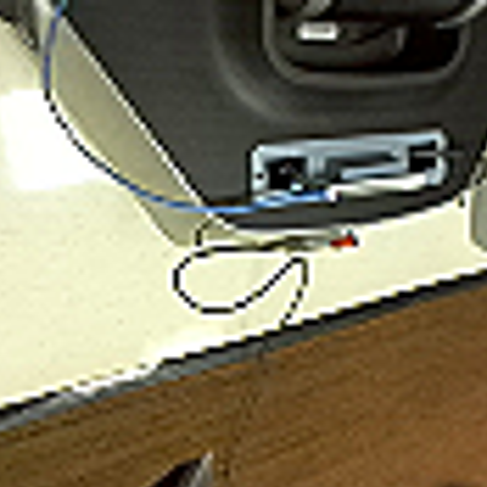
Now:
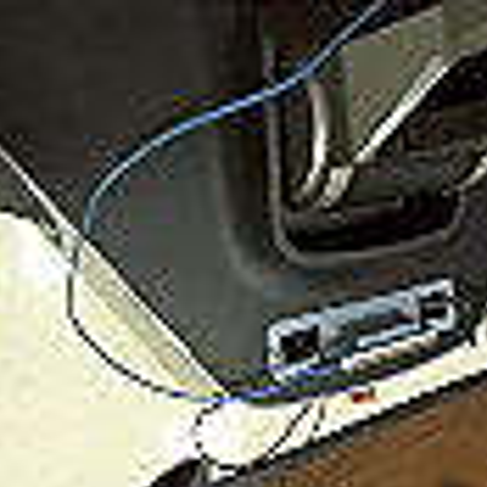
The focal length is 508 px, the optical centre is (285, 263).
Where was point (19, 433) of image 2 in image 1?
[1, 282]
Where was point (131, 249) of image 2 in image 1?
[112, 32]
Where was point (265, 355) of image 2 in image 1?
[248, 177]
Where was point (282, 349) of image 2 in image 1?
[266, 172]
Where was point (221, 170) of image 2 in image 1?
out of view
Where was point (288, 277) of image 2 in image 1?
[277, 92]
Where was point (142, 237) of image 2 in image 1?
[124, 21]
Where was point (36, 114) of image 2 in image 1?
out of view
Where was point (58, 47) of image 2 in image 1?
out of view
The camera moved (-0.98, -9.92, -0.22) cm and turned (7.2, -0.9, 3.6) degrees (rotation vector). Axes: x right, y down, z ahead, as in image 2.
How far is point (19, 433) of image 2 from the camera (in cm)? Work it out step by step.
Match in image 1: (1, 282)
Lens distortion: small
Corrected for the turn = (1, 282) rotated by (-7.2, 0.9, -3.6) degrees = (11, 364)
Disparity in y = 364 - 433 = -69 px
Pixels from centre = 364 - 263 = 101 px
Depth = (focal length · move down - pixels from centre · move ahead) / disparity = (508 · (-9.92) - 101 · (-0.22)) / (-69) = (-5039.36 - (-22.22)) / (-69) = -5017.14 / (-69) = 72.7 cm
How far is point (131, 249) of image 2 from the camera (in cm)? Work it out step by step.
Match in image 1: (112, 32)
Lens distortion: small
Corrected for the turn = (112, 32) rotated by (-7.2, 0.9, -3.6) degrees = (117, 116)
Disparity in y = 116 - 249 = -133 px
Pixels from centre = 116 - 263 = -147 px
Depth = (focal length · move down - pixels from centre · move ahead) / disparity = (508 · (-9.92) - (-147) · (-0.22)) / (-133) = (-5039.36 - 32.34) / (-133) = -5071.7 / (-133) = 38.1 cm
